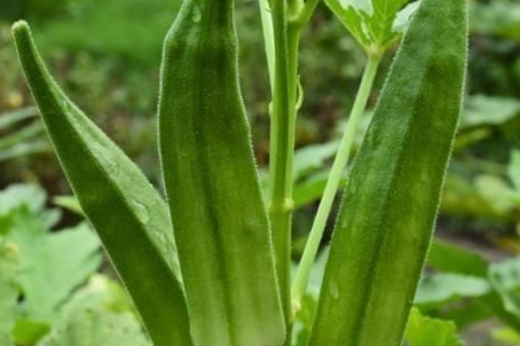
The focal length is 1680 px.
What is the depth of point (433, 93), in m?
0.39
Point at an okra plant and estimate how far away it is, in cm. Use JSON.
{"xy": [204, 128], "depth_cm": 38.1}
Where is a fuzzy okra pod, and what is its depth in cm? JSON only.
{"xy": [390, 212], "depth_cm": 38.4}
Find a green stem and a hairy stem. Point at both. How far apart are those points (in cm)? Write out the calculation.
Green stem: pixel (335, 181), depth ≈ 39.8 cm
Hairy stem: pixel (281, 214), depth ≈ 39.0 cm
Offset across the image ≈ 1.4 cm
Depth offset = 39.8 − 39.0 = 0.8 cm
Straight-line distance = √(offset across the image² + depth offset²) = √(1.4² + 0.8²) = 1.6 cm
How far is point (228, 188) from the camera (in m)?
0.38
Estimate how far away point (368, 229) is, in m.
0.38
